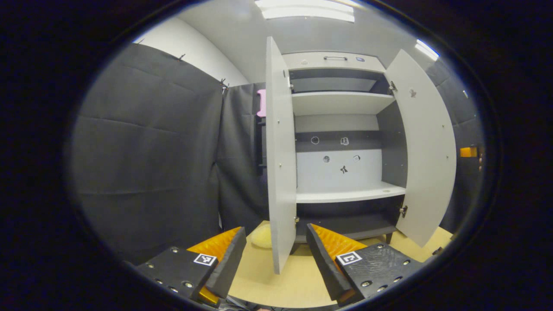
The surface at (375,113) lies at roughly 63 cm from the camera.
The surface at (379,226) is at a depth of 42 cm.
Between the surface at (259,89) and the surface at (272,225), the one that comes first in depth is the surface at (272,225).
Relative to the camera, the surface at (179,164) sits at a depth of 70 cm.
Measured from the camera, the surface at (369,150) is 67 cm away.
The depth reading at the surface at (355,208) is 64 cm.
